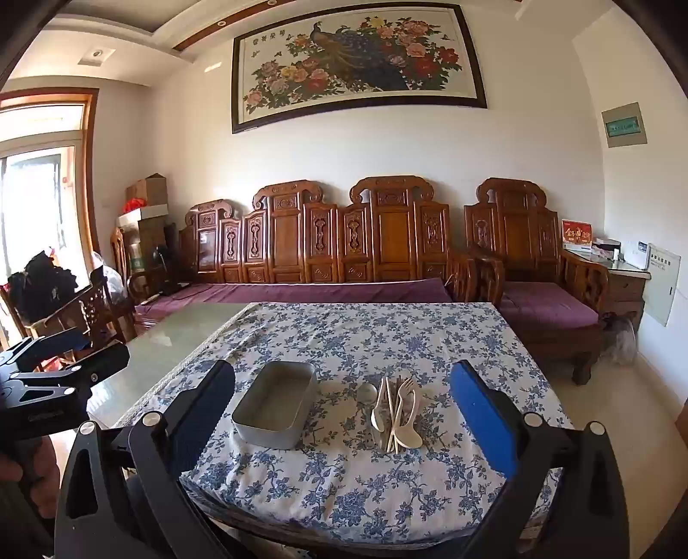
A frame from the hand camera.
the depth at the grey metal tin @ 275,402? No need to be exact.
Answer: 519 millimetres.
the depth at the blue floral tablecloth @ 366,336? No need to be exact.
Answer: 780 millimetres.
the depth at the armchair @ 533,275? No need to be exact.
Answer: 1364 millimetres.
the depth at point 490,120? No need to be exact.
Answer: 1254 millimetres.
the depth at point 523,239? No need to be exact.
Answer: 1365 millimetres.
